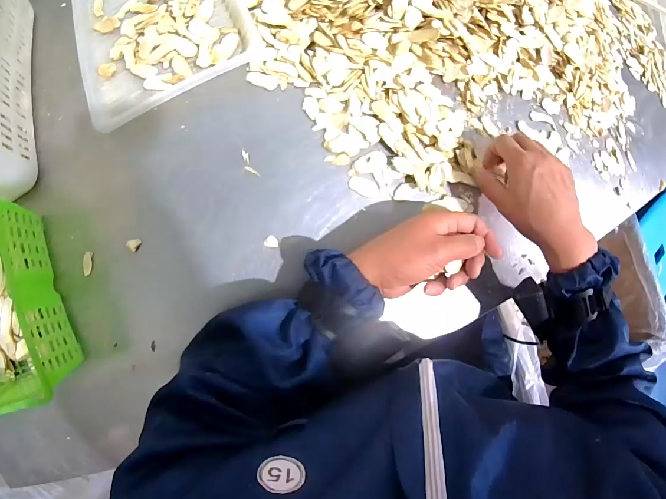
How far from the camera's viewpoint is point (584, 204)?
41.2 cm

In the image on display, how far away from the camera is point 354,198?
37.5cm

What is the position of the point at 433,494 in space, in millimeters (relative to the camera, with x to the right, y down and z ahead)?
(58, 144, 172)

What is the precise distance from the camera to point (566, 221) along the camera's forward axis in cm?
28.3

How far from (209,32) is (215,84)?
6.4 cm

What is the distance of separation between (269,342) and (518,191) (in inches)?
10.36

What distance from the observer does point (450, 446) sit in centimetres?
19.4

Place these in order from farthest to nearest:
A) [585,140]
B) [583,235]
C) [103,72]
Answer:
[585,140], [103,72], [583,235]

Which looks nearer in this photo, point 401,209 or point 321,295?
point 321,295

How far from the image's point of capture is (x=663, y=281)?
686mm

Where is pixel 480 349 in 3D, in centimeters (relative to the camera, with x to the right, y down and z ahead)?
(19.2, 13.2, 43.6)

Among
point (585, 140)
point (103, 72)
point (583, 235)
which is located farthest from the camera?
point (585, 140)

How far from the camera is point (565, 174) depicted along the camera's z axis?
0.991 feet

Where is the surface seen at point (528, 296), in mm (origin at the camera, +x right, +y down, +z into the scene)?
(195, 48, 323)

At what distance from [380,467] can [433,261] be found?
0.593 feet

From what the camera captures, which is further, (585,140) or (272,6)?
(585,140)

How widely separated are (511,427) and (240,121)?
372 mm

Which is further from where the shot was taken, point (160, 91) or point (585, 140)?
point (585, 140)

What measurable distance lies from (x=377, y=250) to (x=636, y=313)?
70.6 centimetres

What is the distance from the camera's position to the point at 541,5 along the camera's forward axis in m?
0.339

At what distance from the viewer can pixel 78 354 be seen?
319 mm

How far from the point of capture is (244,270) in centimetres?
36.2

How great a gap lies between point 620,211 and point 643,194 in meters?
0.087
